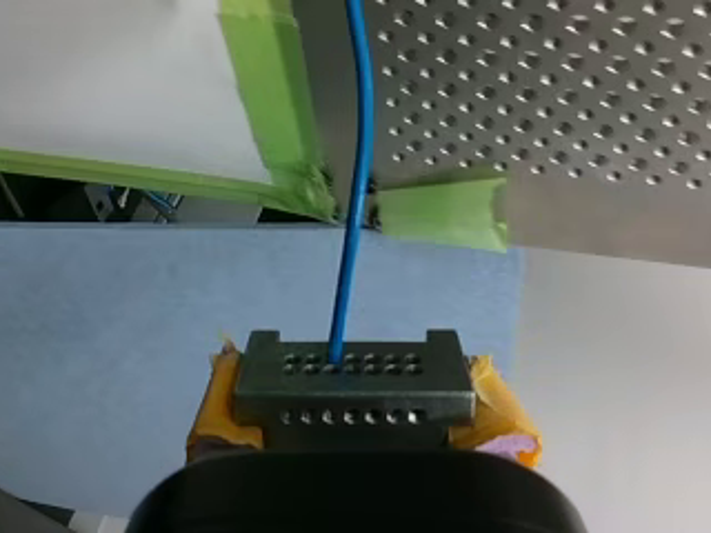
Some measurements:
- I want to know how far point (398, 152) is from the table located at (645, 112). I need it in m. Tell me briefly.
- The distance of point (398, 152) from the table located at (645, 112) is about 0.133 meters.
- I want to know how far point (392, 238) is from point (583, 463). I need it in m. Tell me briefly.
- The distance of point (392, 238) from point (583, 463) is about 0.490 meters.
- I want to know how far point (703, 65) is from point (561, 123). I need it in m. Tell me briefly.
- The distance of point (703, 65) from point (561, 123) is about 0.070 meters.
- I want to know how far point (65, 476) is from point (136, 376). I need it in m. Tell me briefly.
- The distance of point (65, 476) from point (136, 376) is about 0.283 meters.
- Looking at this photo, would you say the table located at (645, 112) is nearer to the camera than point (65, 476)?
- Yes.
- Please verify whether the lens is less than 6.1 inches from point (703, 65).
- No.
